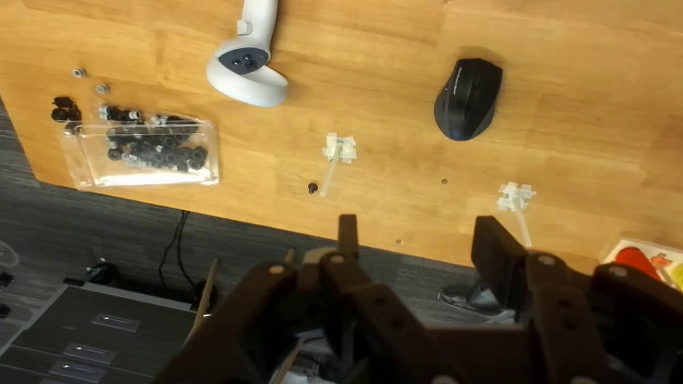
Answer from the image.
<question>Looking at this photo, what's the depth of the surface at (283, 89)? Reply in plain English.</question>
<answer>Around 46.3 centimeters.</answer>
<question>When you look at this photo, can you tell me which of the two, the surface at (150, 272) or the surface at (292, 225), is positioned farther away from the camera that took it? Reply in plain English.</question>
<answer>The surface at (150, 272), I'd say.</answer>
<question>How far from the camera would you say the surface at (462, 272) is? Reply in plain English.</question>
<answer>169.4 centimeters, roughly.</answer>
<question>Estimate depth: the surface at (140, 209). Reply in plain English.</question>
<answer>188.8 centimeters or so.</answer>
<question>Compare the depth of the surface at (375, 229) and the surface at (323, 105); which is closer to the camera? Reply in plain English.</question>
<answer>That would be the surface at (323, 105).</answer>
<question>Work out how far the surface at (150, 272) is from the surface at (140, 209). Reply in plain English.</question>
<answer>Around 45.7 centimeters.</answer>
